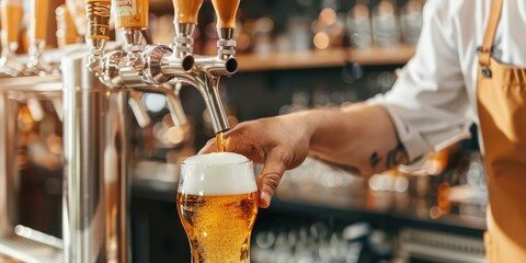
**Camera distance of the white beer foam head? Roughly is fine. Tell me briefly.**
Approximately 4 feet.

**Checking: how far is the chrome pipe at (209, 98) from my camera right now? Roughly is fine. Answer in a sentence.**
Its depth is about 4 feet.

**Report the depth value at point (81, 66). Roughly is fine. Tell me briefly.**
About 4 feet from the camera.

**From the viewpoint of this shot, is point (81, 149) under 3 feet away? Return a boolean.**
False

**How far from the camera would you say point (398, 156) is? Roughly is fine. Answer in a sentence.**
It's roughly 6 feet from the lens.

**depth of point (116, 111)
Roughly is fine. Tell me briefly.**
Close to 4 feet.

